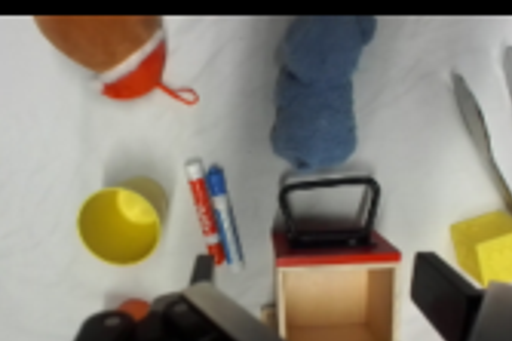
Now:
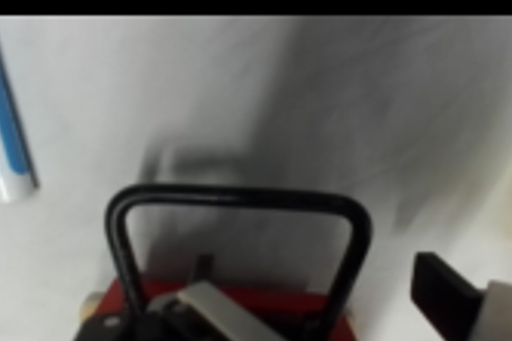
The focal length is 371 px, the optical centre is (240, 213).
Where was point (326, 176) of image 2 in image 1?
hidden
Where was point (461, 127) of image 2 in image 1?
[418, 221]
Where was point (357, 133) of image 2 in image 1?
[374, 228]
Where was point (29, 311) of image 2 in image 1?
hidden
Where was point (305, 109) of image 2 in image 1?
[351, 222]
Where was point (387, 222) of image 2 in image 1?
hidden
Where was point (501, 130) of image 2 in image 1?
[436, 220]
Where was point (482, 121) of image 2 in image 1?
[427, 217]
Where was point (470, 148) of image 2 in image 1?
[424, 228]
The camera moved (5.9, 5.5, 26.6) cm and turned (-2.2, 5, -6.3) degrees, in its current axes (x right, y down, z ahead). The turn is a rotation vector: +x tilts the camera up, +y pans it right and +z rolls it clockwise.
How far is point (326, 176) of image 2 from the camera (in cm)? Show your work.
In image 1: hidden, so can't triangulate
Depth by eye ≈ 18.7 cm
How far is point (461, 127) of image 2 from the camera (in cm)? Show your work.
In image 1: (418, 221)
Lens distortion: small
Without the rotation = (418, 221) rotated by (2.2, -5, 6.3) degrees = (378, 224)
Disparity in y = 224 − 127 = 97 px
Pixels from centre = 224 − 213 = 11 px
Depth = (focal length × move down − pixels from centre × move ahead) ÷ disparity = (371 × 5.5 − 11 × 26.6) ÷ 97 = (2040.5 − 292.6) ÷ 97 = 1747.9 ÷ 97 = 18.0 cm
